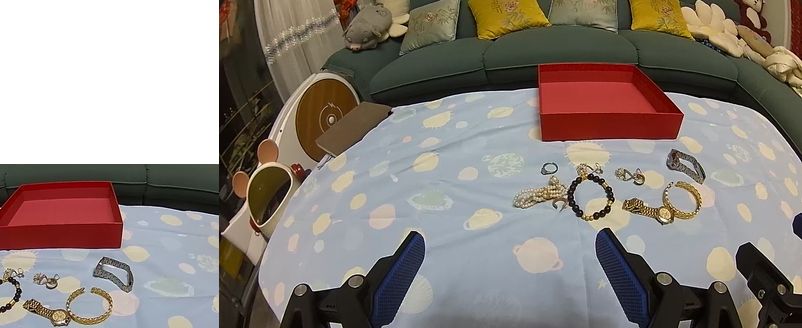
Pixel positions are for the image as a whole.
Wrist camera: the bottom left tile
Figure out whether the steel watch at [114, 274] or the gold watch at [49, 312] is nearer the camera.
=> the gold watch
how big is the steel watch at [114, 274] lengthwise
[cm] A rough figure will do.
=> 6 cm
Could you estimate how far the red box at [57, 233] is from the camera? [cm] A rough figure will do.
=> 34 cm
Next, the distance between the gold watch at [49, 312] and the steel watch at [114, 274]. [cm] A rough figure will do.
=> 11 cm
